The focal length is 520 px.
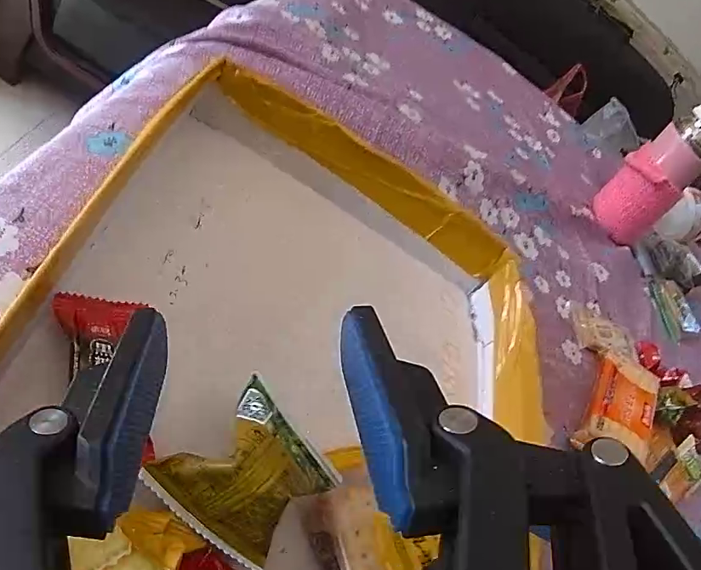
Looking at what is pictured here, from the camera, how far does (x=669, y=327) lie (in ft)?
1.766

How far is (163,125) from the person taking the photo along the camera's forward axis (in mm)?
208

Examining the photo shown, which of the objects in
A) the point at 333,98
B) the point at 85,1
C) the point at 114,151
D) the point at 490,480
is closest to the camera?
the point at 490,480

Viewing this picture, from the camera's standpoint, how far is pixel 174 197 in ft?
0.768

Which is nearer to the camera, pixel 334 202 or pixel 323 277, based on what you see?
pixel 323 277

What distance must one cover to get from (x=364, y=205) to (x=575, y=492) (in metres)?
0.247

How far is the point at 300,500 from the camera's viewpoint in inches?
7.60

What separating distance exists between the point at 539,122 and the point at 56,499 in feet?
2.277

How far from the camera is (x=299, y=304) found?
0.251 meters

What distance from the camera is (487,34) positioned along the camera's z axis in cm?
136.3

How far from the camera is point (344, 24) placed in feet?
1.594

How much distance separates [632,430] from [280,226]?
0.938 feet

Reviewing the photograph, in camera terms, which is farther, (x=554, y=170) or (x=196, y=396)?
(x=554, y=170)

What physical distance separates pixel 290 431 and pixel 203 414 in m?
0.039

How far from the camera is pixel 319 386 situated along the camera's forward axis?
9.21 inches

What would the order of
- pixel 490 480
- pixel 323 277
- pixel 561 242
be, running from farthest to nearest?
pixel 561 242 → pixel 323 277 → pixel 490 480

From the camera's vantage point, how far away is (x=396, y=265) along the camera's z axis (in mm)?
310

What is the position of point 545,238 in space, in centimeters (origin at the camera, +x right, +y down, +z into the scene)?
(17.7, -3.5, 45.0)

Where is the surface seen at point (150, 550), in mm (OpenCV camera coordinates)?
(-53, 81, 133)

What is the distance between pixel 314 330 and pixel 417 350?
6.6 cm

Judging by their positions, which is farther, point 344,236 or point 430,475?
point 344,236

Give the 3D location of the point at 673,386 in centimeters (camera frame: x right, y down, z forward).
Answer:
(28.5, 10.1, 39.2)

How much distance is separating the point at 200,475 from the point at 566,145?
649 mm
